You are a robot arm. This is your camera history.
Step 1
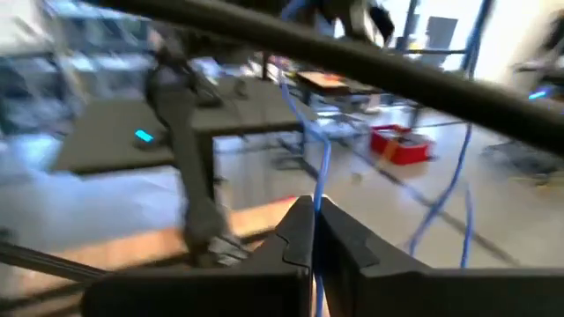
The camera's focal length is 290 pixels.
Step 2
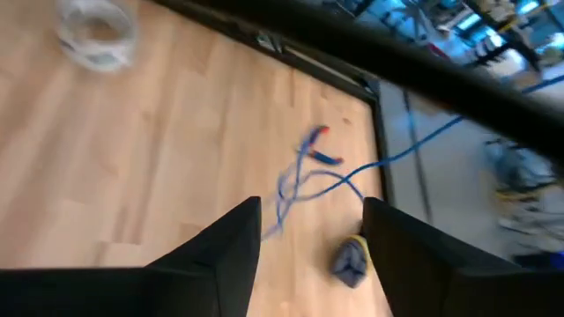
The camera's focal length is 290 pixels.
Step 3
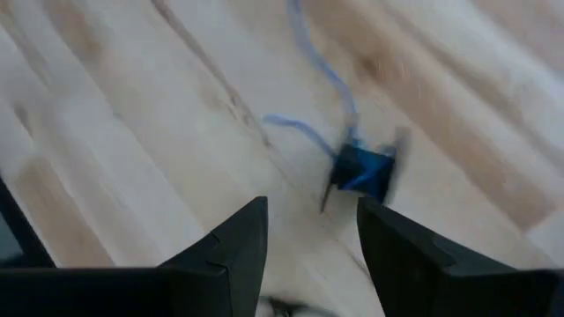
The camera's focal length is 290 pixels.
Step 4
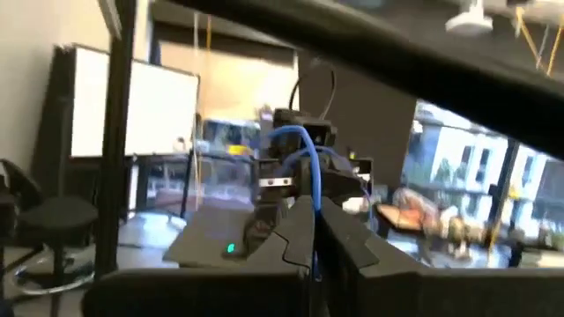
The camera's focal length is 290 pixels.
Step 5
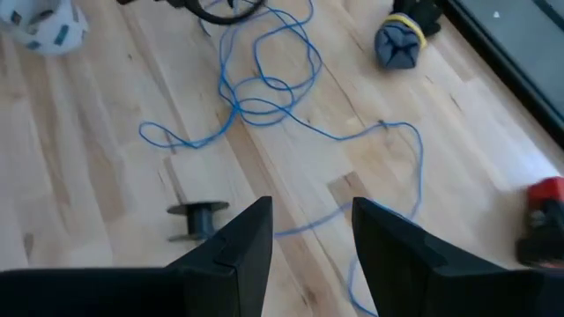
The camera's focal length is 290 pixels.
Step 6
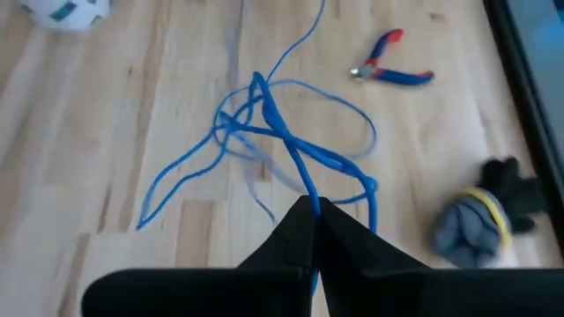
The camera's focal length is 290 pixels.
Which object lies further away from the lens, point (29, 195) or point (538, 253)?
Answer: point (538, 253)
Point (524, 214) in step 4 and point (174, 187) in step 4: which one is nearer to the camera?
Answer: point (174, 187) in step 4
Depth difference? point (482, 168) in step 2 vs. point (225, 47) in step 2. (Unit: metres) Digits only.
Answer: 2.28
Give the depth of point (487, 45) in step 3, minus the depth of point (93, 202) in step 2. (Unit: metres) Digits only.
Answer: -0.13
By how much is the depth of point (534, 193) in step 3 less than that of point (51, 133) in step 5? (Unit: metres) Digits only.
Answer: 0.19
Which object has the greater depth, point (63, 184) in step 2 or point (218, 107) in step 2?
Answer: point (218, 107) in step 2
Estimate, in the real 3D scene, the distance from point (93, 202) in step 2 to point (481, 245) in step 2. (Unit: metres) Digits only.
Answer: 2.72
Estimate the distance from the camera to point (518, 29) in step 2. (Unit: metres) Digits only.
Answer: 2.19
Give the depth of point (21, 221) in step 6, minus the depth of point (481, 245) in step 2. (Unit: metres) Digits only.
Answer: -2.02
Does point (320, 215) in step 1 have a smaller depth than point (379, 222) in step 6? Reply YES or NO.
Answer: YES
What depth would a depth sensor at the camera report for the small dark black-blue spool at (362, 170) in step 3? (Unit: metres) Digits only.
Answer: 0.21
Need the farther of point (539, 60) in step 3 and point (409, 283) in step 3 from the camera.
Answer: point (539, 60) in step 3
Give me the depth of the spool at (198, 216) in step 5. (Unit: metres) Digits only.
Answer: 0.29
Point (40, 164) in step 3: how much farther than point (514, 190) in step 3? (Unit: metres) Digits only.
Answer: 0.08
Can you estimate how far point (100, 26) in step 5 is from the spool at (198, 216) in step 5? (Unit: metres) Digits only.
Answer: 0.35
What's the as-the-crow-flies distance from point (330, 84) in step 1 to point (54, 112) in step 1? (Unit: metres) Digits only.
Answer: 2.61
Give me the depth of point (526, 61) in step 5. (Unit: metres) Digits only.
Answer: 1.43
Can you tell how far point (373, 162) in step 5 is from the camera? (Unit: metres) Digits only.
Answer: 0.38
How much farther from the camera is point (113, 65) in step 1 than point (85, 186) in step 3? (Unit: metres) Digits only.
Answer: 2.53
